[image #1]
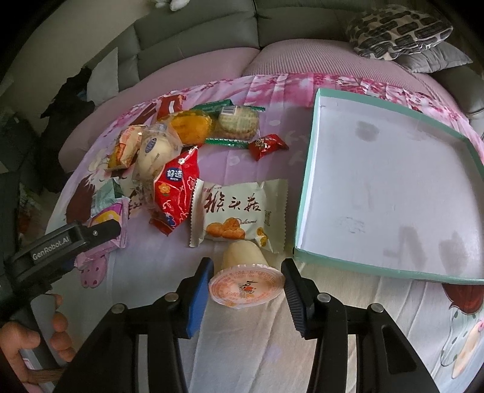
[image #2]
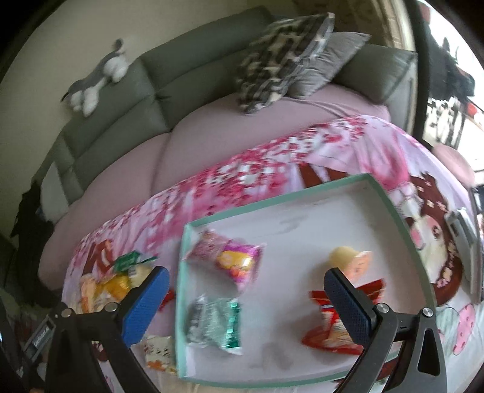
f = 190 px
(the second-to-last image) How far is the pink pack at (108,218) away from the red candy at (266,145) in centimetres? 18.7
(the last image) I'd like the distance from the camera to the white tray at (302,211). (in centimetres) 25.9
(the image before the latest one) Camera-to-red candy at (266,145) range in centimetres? 18.7
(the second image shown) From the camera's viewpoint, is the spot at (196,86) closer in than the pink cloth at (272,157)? no
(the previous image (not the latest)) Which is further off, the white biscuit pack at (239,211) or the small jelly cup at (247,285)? white biscuit pack
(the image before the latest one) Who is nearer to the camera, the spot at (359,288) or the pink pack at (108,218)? spot at (359,288)
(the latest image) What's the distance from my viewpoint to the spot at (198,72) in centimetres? 71.7
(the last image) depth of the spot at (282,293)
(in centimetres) 20.1
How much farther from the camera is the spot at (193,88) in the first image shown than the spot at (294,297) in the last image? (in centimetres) 16.8
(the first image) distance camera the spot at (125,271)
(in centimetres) 16.8
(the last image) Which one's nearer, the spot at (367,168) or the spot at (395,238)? spot at (395,238)
